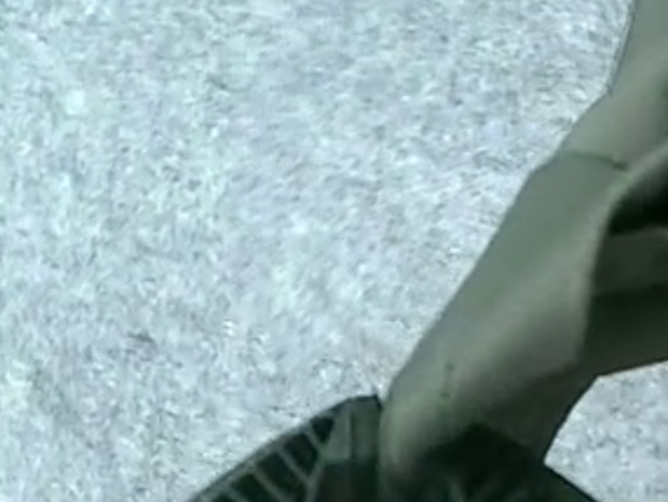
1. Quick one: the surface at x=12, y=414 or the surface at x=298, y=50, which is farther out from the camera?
The surface at x=12, y=414, by depth.
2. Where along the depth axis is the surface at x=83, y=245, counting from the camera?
About 0.346 metres.
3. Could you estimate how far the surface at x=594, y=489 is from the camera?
It's roughly 0.256 metres from the lens.
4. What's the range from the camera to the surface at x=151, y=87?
Roughly 0.334 metres from the viewpoint.
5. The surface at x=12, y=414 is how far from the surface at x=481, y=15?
They're about 0.203 metres apart.
